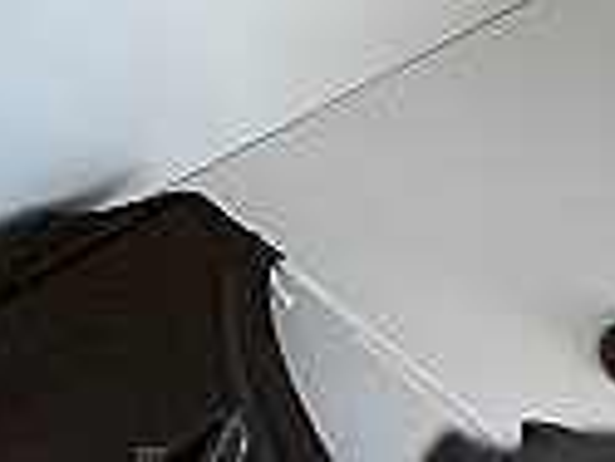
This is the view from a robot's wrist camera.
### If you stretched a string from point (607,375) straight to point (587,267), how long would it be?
Roughly 5.5cm.

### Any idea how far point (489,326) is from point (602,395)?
Roughly 6.1cm.

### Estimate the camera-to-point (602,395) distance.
Roughly 21.9cm.

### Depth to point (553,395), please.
Roughly 22.1cm.

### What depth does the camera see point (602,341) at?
Roughly 22.4cm.

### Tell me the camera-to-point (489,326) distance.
Roughly 23.4cm.

